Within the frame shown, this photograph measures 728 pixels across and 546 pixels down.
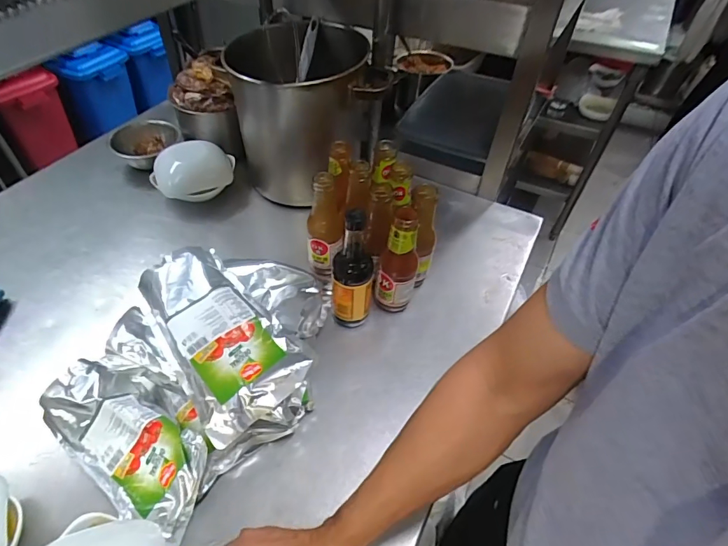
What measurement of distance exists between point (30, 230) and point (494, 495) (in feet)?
2.874

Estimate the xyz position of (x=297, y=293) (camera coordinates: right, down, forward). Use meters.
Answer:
(-0.094, 0.029, 0.584)

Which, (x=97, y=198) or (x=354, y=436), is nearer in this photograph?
(x=354, y=436)

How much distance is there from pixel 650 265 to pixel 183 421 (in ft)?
1.663

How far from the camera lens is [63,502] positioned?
48.2 centimetres

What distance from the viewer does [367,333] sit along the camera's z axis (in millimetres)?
674

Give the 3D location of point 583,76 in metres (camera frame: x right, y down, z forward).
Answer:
(0.910, -0.824, 1.881)

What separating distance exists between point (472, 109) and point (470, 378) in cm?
74.3

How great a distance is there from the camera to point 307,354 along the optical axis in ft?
1.734

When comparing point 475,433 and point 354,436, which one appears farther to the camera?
point 354,436

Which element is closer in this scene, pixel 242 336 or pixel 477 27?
pixel 242 336

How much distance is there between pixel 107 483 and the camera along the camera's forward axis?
19.08 inches

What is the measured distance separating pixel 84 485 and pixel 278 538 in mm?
270

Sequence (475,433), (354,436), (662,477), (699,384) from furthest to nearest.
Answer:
1. (354,436)
2. (475,433)
3. (662,477)
4. (699,384)

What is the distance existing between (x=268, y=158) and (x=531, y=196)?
5.112 ft

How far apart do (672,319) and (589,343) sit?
71mm

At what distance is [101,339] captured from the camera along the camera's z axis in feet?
2.052

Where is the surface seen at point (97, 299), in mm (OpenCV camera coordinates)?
(-445, 44, 676)

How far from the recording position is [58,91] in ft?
5.438

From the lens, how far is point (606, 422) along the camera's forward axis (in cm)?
29.3

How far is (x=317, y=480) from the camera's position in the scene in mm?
530

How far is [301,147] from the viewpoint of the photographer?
835mm

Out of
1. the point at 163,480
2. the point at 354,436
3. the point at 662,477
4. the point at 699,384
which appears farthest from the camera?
the point at 354,436
